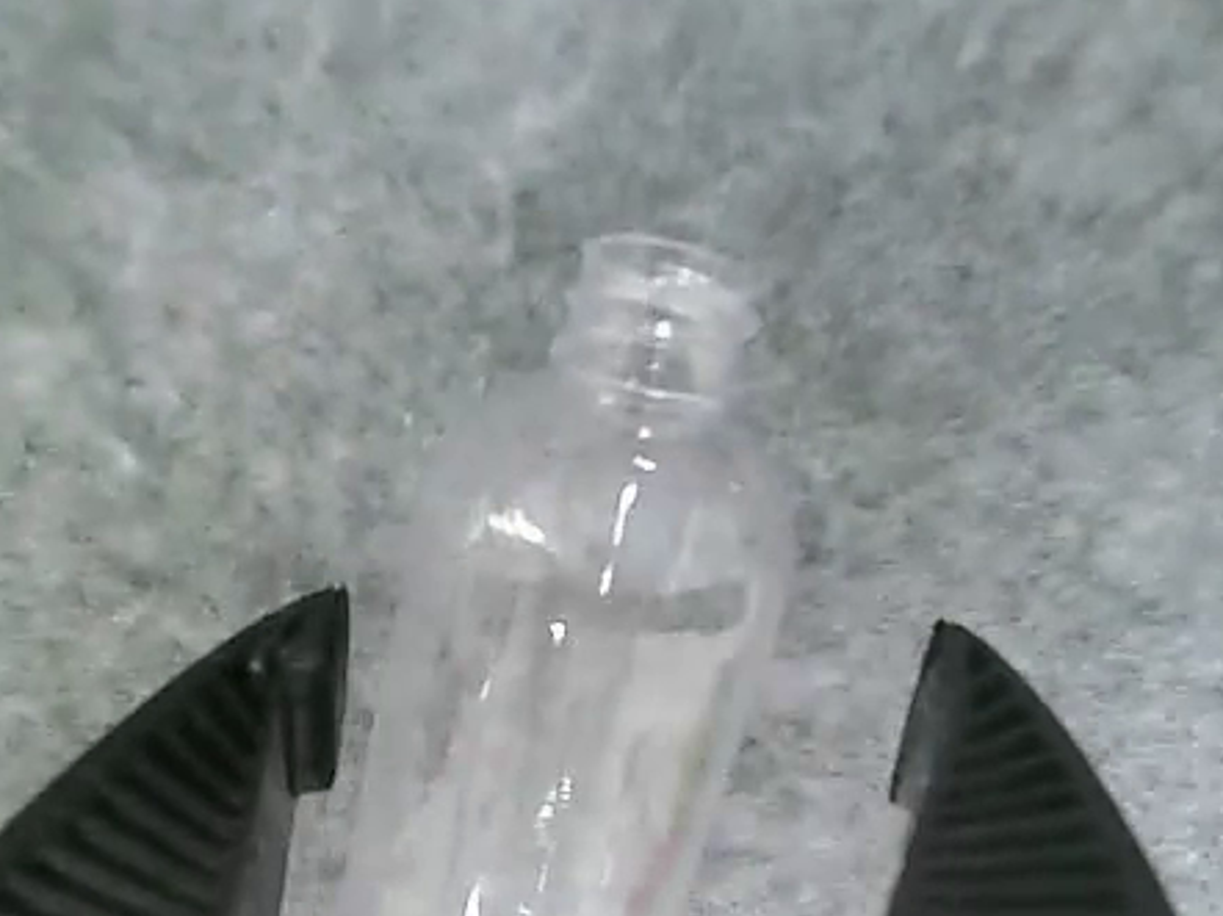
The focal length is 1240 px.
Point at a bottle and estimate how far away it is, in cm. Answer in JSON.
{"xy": [599, 549], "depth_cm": 15.8}
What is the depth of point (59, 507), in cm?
16.3
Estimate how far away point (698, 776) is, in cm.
17.5
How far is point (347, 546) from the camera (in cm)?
16.5
